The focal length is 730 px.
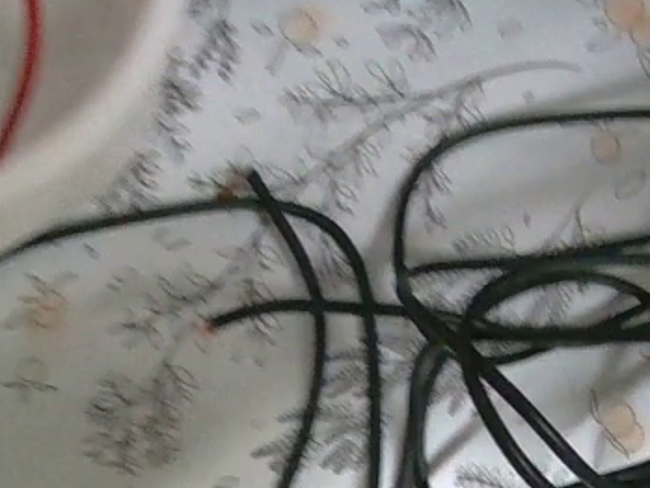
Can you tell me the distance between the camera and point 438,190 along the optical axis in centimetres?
19.0

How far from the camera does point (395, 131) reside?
0.628 feet

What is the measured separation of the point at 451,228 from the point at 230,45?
7.4 cm

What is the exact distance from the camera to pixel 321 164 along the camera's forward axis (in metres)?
0.187

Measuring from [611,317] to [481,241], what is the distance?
0.133 ft

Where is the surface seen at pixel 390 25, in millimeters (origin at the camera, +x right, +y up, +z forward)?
(18, 58, 197)

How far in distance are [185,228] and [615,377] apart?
0.386 ft

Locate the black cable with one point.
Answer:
(568,315)

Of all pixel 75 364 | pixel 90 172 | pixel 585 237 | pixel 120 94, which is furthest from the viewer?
pixel 585 237

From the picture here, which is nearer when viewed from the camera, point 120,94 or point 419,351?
point 120,94

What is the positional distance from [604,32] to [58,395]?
0.570 feet

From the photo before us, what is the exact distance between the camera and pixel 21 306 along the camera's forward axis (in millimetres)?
172

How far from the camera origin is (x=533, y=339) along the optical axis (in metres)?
0.176

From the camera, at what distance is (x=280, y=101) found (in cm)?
18.9

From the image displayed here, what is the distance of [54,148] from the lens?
0.114 meters

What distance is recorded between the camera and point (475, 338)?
0.179 meters

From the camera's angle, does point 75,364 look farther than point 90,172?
Yes

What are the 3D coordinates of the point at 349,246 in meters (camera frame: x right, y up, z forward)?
(0.006, -0.001, 0.183)
